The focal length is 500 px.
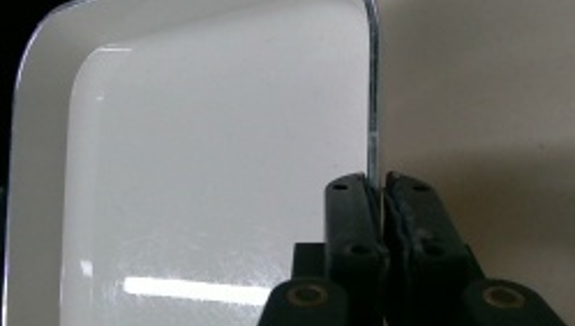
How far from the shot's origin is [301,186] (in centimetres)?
16.3

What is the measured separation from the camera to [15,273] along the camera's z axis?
218mm

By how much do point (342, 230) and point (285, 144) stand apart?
8.8 centimetres

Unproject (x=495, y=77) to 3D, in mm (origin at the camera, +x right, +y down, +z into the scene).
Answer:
(66, -27, 155)

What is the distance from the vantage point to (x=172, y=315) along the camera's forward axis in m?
0.190

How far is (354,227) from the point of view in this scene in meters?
0.083

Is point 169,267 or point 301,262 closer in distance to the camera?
point 301,262

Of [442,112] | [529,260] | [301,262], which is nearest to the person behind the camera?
[301,262]

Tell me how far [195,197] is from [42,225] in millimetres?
80

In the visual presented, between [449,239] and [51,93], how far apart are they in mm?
196

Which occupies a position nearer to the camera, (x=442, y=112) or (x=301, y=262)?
(x=301, y=262)

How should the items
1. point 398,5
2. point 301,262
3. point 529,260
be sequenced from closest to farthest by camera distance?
point 301,262, point 529,260, point 398,5

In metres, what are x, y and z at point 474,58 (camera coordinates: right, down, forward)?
(0.063, -0.035, 0.165)

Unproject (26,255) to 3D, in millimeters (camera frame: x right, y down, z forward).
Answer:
(-111, 39, 220)

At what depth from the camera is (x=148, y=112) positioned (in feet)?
0.671

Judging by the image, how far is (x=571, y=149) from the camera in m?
0.127

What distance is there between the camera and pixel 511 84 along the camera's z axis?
0.489 feet

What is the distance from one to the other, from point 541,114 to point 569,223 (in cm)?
3.3

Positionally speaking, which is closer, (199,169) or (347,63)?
(347,63)

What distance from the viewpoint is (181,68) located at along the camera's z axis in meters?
0.197

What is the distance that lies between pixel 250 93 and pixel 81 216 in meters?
0.099

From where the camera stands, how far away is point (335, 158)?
0.504 ft

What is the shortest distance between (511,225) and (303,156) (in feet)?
0.218
